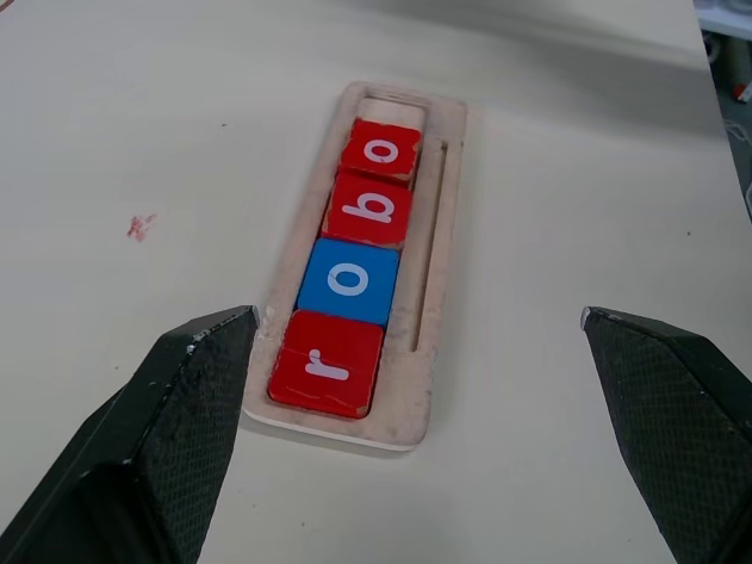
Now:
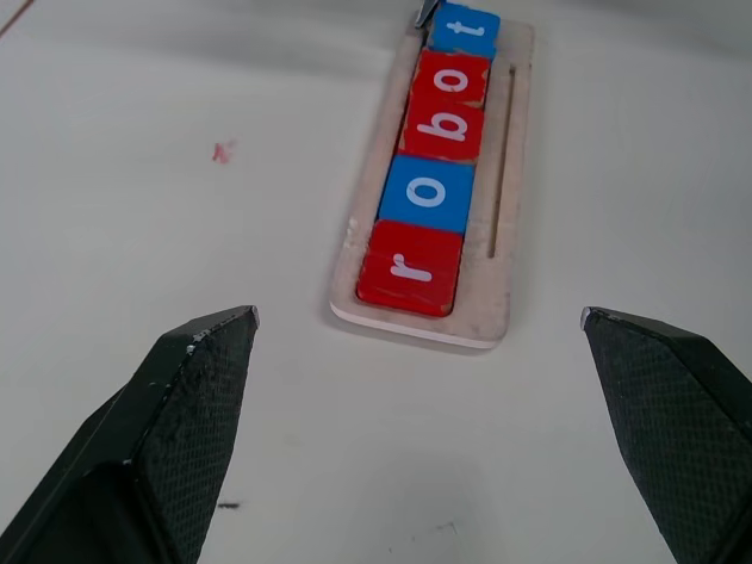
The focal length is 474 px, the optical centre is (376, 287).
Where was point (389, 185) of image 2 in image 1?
[309, 271]
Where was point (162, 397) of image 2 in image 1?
on the gripper
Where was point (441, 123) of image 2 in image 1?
[367, 204]
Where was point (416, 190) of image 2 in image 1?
[338, 277]
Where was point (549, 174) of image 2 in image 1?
[477, 258]
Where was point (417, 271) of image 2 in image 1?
[334, 368]
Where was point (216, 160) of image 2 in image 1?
[131, 235]
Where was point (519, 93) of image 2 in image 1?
[449, 172]
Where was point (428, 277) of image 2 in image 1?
[345, 375]
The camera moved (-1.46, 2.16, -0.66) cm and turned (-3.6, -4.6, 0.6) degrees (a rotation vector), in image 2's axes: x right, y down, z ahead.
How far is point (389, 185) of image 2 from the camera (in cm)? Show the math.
In image 1: (309, 271)
Lens distortion: small
Without the rotation = (309, 271) rotated by (3.6, 4.6, -0.6) degrees = (347, 242)
Disparity in y = 242 - 185 = 57 px
Pixels from centre = 242 - 287 = -45 px
Depth = (focal length × move down - pixels from centre × move ahead) / disparity = (474 × 2.16 - (-45) × (-0.66)) / 57 = (1023.84 - 29.7) / 57 = 994.14 / 57 = 17.4 cm
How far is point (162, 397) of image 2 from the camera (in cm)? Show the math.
In image 1: it moves with the camera, so can't triangulate
Depth ≈ 6.4 cm
